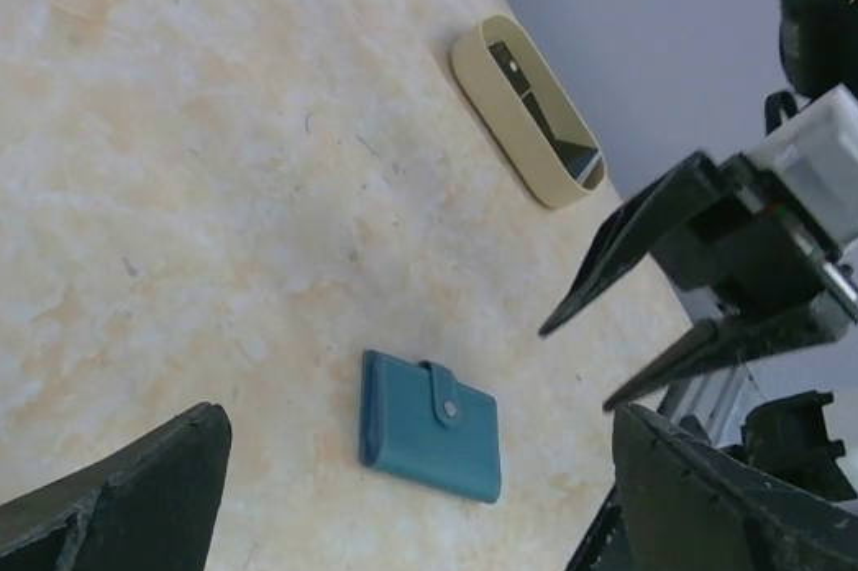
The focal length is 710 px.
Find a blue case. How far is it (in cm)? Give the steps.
Pixel: (432, 443)
Endpoints: (417, 481), (445, 368)
Apparent size = sqrt((445 - 417)^2 + (481 - 368)^2) = 116 px
Physical size: about 7.6 cm
Depth = focal length * physical size / apparent size = 710 * 7.6 / 116 = 46.5 cm
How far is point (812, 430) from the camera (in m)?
0.540
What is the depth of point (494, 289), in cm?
57.0
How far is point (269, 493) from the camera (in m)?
0.361
